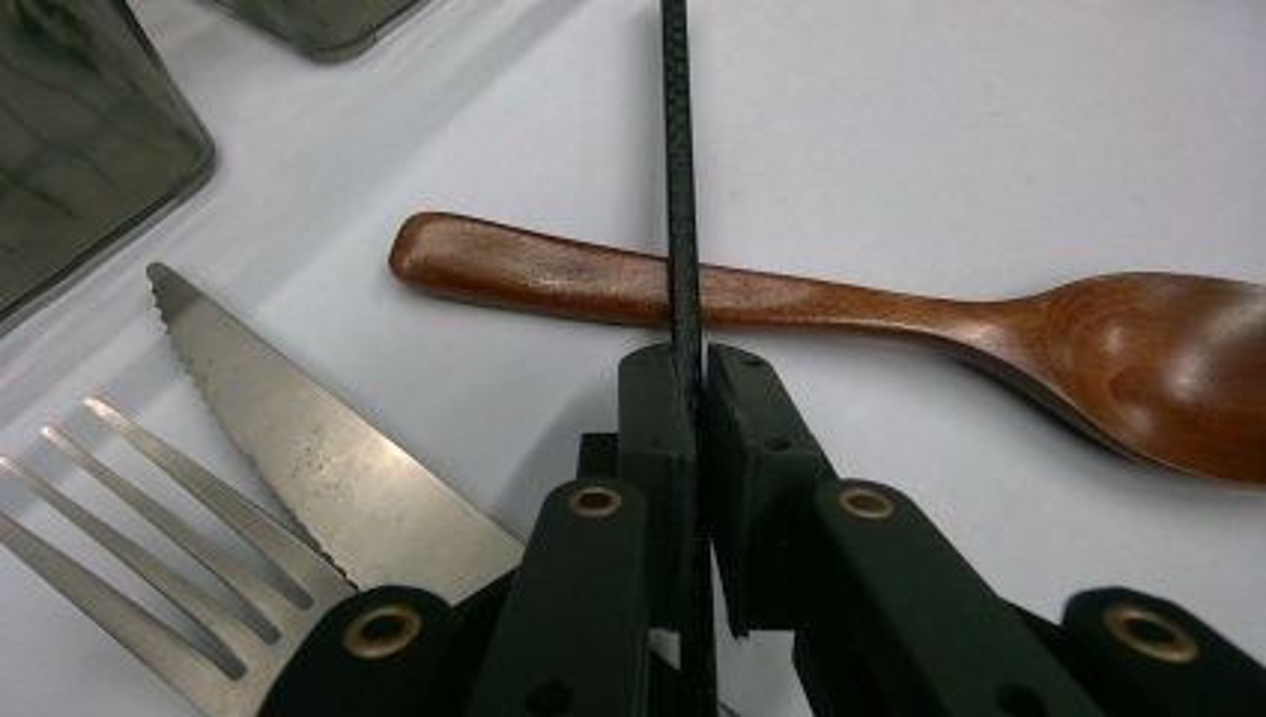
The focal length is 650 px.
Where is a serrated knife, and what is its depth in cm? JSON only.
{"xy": [398, 530], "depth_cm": 10.1}
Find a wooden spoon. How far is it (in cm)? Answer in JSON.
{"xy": [1133, 351], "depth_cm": 11.6}
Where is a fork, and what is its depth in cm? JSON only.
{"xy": [222, 673], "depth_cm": 9.3}
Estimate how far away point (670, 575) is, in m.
0.077
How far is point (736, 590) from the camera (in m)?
0.078
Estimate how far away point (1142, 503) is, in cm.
11.5
